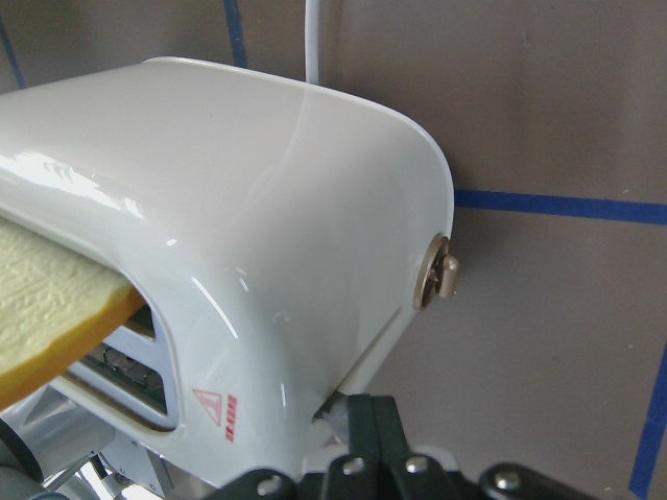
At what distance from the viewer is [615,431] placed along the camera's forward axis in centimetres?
27.6

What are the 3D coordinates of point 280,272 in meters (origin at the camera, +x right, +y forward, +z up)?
(-0.016, 0.149, -0.007)

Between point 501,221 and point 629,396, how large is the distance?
11.9cm

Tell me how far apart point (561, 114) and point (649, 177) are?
4.8cm

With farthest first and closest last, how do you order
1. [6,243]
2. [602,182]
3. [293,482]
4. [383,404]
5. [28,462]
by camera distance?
[28,462]
[602,182]
[6,243]
[383,404]
[293,482]

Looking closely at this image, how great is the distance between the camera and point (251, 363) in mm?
144

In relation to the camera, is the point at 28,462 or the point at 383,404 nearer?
the point at 383,404

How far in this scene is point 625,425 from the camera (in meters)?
0.271

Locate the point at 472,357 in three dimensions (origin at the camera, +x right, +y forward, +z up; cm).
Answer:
(8.6, 30.2, -6.7)

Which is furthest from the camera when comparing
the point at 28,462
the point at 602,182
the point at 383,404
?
the point at 28,462

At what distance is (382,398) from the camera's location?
15.5 cm

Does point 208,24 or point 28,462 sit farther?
point 28,462

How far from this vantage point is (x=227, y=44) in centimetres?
29.0

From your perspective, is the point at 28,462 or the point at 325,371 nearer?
the point at 325,371

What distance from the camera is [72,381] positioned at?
0.725ft

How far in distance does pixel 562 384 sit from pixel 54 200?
10.66 inches

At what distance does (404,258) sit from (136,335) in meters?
0.110

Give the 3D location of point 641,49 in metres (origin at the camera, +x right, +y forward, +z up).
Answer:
(0.125, 0.196, 0.082)

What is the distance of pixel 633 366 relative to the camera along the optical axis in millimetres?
254

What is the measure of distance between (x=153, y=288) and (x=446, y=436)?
264 mm

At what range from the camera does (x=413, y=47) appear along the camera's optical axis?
23.9 centimetres

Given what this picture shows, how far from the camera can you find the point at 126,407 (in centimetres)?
21.0

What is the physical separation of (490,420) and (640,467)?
8.6 cm
